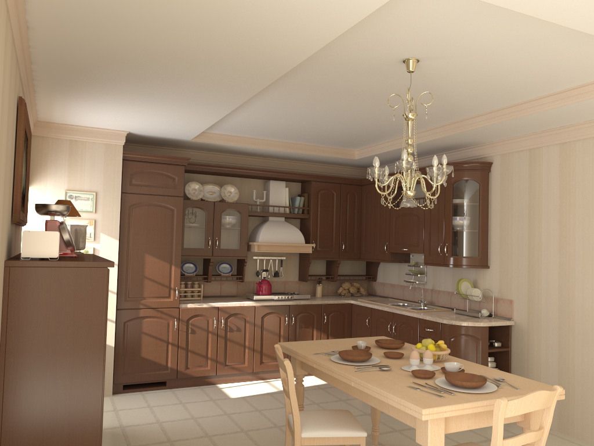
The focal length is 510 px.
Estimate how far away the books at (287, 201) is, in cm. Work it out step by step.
Opposite edges: (287, 187), (287, 212)
True span ≈ 30.5 cm
Span in the image = 212 − 187 = 25 px
Depth = focal length × true span / span in the image = 510 × 30.5 / 25 = 622.2 cm
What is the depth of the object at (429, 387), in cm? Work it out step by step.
Opposite edges: (413, 381), (445, 392)
True span ≈ 16.5 cm
Span in the image = √((445 − 413)² + (392 − 381)²) = 34 px
Depth = focal length × true span / span in the image = 510 × 16.5 / 34 = 247.5 cm
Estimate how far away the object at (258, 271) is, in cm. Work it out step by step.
Opposite edges: (257, 256), (258, 277)
True span ≈ 24.0 cm
Span in the image = √((258 − 257)² + (277 − 256)²) = 21 px
Depth = focal length × true span / span in the image = 510 × 24.0 / 21 = 582.9 cm
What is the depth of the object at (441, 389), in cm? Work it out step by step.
Opposite edges: (424, 384), (454, 394)
True span ≈ 15.5 cm
Span in the image = √((454 − 424)² + (394 − 384)²) = 32 px
Depth = focal length × true span / span in the image = 510 × 15.5 / 32 = 247.0 cm
